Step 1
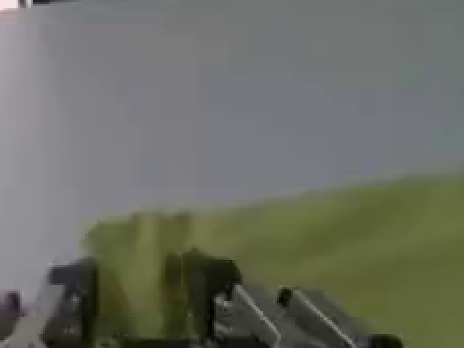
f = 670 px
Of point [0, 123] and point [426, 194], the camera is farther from point [0, 123].
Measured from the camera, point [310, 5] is 43.4 centimetres away.
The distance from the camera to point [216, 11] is 42.6 centimetres.
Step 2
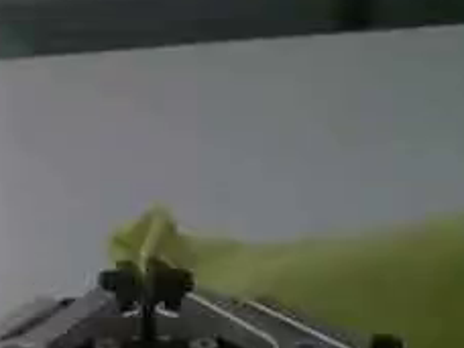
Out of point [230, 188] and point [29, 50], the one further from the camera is point [29, 50].
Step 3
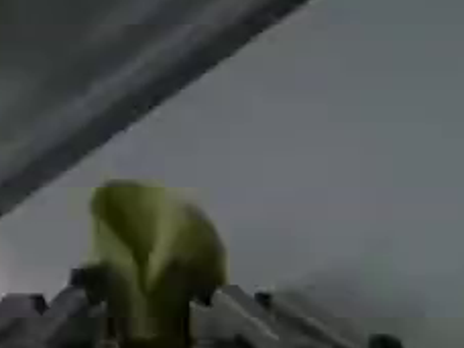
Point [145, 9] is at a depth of 153.8 centimetres.
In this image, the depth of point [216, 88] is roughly 60.7 centimetres.
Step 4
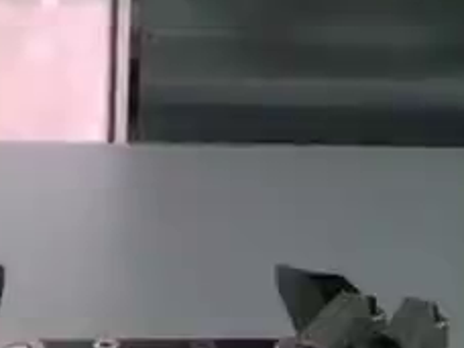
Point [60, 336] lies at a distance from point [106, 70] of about 140.9 centimetres.
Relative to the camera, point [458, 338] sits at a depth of 35.8 centimetres.
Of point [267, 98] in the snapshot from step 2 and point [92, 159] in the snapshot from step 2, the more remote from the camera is point [267, 98] in the snapshot from step 2.
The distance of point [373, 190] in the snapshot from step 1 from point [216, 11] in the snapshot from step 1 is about 20.1 centimetres.
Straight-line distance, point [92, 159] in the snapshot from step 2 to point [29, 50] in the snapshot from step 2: 110.1 centimetres.
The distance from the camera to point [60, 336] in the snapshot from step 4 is 31.5 centimetres.
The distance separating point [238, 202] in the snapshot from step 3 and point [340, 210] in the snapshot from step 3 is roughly 7.7 centimetres.
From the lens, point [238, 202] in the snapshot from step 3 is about 40.0 centimetres away.
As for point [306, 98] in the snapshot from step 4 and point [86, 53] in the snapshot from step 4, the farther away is point [86, 53] in the snapshot from step 4.
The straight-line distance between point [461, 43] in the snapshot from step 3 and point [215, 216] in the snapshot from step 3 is 18.3 centimetres.
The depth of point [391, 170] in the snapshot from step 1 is 28.7 centimetres.
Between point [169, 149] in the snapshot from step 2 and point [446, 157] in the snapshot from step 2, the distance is 16.9 centimetres.
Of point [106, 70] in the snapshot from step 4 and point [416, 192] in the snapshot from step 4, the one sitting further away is point [106, 70] in the snapshot from step 4.
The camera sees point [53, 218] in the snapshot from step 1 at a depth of 25.4 centimetres.
